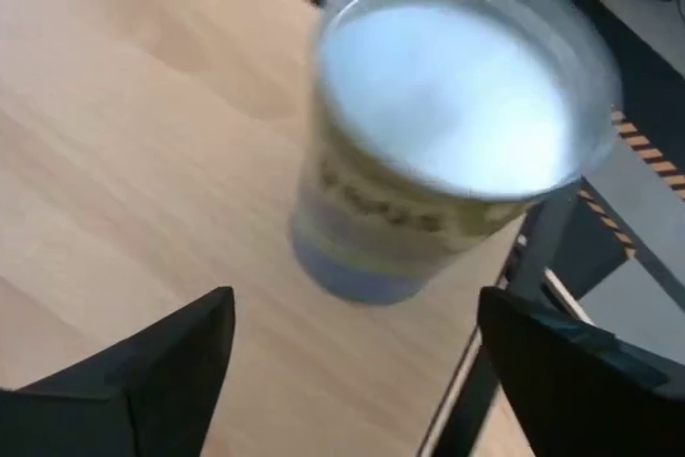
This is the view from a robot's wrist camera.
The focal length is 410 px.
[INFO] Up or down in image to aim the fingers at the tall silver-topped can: Up
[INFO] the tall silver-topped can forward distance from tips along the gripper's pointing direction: 5 mm
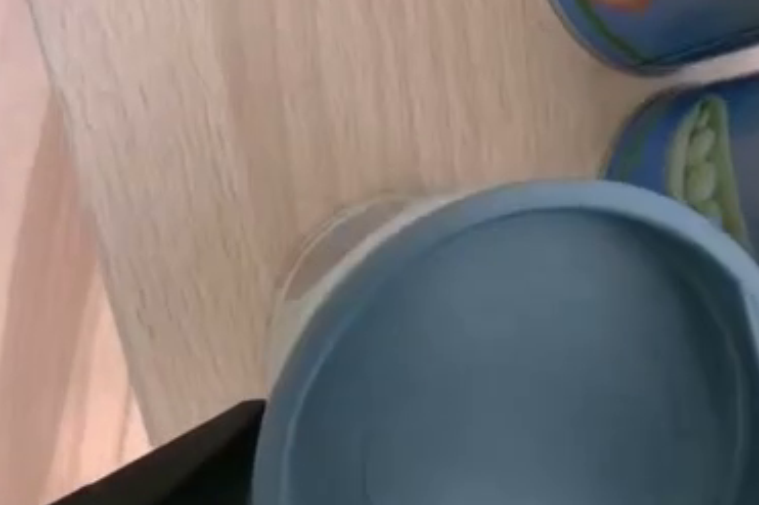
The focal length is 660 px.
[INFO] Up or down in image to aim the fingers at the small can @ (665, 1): Up
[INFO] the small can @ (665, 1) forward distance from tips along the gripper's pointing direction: 56 mm
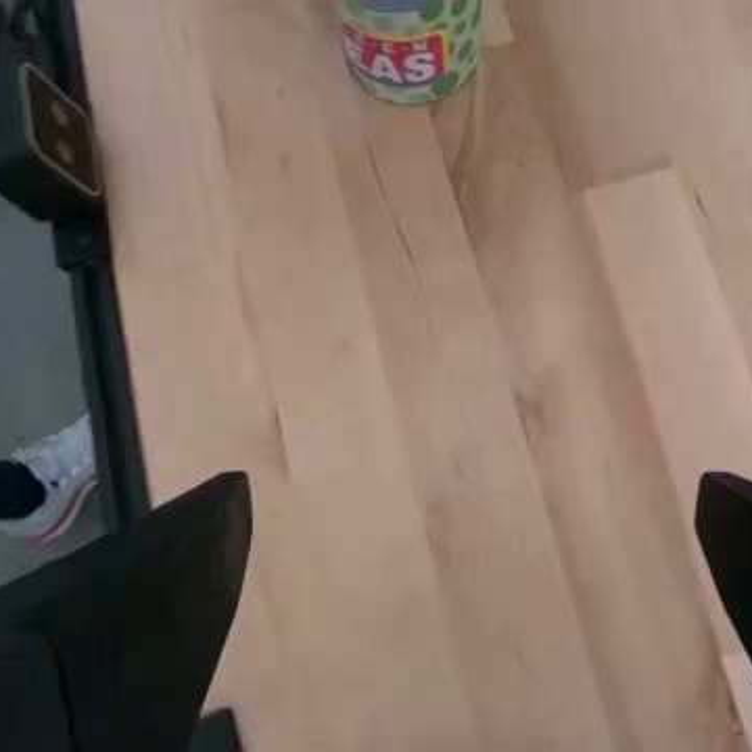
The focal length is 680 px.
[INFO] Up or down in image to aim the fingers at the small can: Up
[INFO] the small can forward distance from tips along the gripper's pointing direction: 191 mm
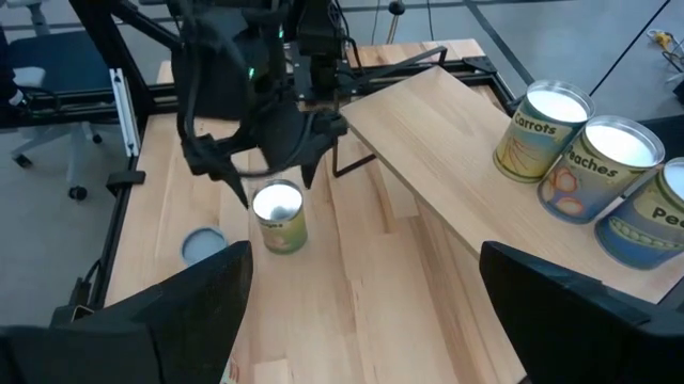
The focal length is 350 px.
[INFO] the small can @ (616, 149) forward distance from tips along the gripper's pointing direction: 222 mm
